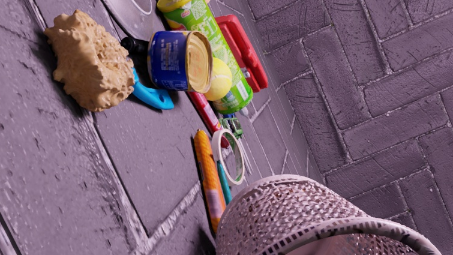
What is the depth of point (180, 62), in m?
0.658
